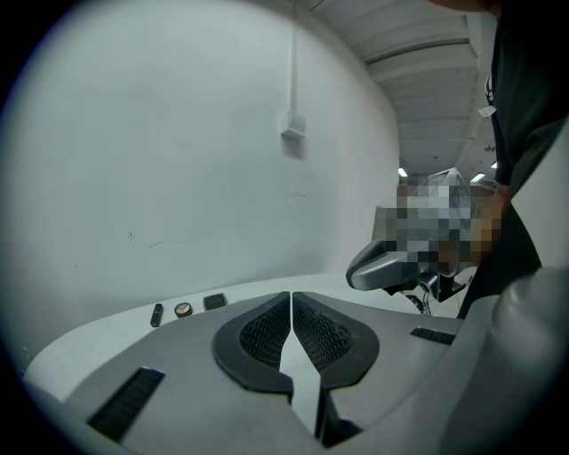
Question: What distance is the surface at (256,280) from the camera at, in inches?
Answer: roughly 19.6in

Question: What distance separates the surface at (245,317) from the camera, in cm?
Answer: roughly 6.3cm

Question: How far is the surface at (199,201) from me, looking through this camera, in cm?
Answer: roughly 34.1cm

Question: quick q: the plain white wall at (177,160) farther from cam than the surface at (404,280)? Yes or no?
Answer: yes

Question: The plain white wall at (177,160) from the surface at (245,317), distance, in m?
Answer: roughly 0.419m

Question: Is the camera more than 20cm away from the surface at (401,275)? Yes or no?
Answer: no

